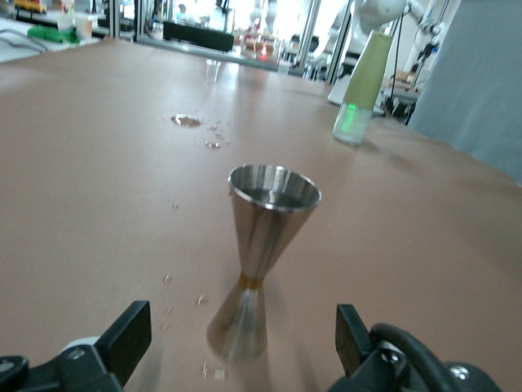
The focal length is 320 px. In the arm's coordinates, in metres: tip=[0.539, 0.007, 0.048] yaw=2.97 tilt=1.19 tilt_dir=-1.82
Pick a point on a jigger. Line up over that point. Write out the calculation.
Jigger: pixel (263, 245)
Going straight down, the gripper lands at: (230, 380)
Error right in the picture: about 0.003 m
Error up in the picture: about 0.017 m
Picture right, in the arm's axes = (cos(yaw), sin(yaw)) = (cos(2.97), sin(2.97)) = (-0.985, 0.171)
Picture up, in the arm's axes = (-sin(yaw), cos(yaw)) = (-0.171, -0.985)
Move = error right * picture right + error up * picture up = 0.003 * (-0.985, 0.171) + 0.017 * (-0.171, -0.985) = (-0.006, -0.016) m
Target = tip + move = (0.539, 0.007) + (-0.006, -0.016) = (0.533, -0.009) m
Distance to move = sqrt((-0.006)^2 + (-0.016)^2) = 0.017 m
Lined up before the move (within 0.02 m)? 0.017 < 0.02, so yes
